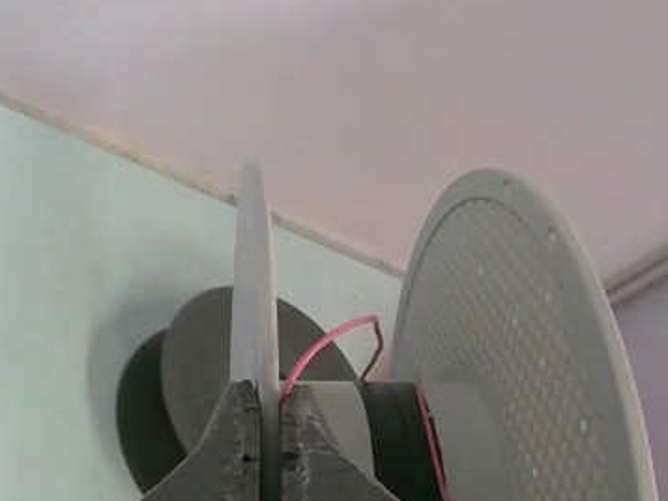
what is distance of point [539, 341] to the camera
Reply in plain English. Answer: Estimated at 0.166 m.
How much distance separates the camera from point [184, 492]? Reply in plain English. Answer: Estimated at 0.091 m.
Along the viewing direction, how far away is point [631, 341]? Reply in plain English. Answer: It's about 1.054 m away.
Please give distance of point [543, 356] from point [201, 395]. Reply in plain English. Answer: Estimated: 0.407 m.
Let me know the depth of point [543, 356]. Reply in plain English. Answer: Approximately 0.163 m.
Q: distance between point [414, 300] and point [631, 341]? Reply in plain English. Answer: That's roughly 0.903 m.
